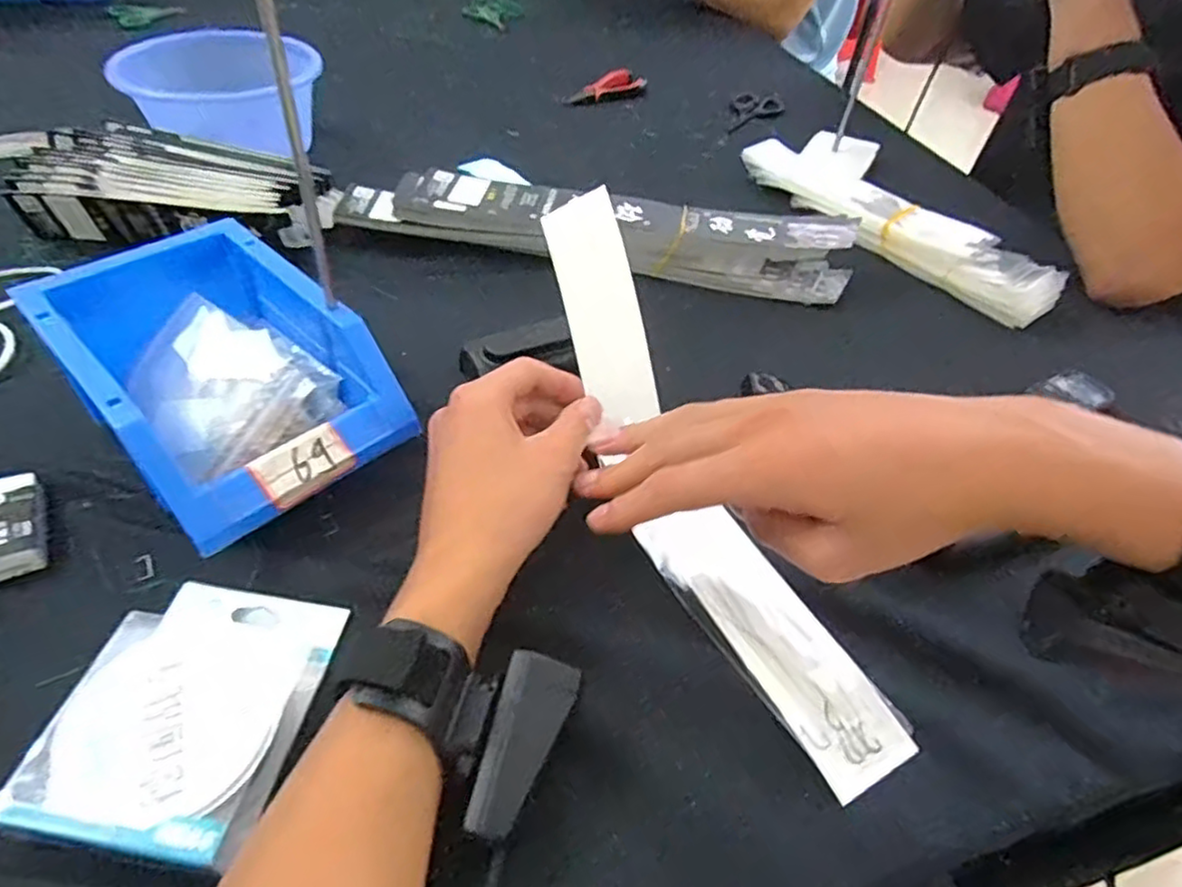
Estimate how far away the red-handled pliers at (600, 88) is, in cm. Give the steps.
Edge pixels: (564, 98), (646, 86)
Actual span parallel to the image plane ≈ 10.1 cm
Span in the image = √((646 − 564)² + (98 − 86)²) = 83 px
Focal length ≈ 680 px
Depth = focal length × actual span ÷ span in the image = 680 × 10.1 ÷ 83 = 82.7 cm
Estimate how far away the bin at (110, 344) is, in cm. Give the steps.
Edge pixels: (135, 247), (291, 509)
Actual span parallel to the image plane ≈ 16.7 cm
Span in the image = √((291 − 135)² + (509 − 247)²) = 305 px
Depth = focal length × actual span ÷ span in the image = 680 × 16.7 ÷ 305 = 37.2 cm
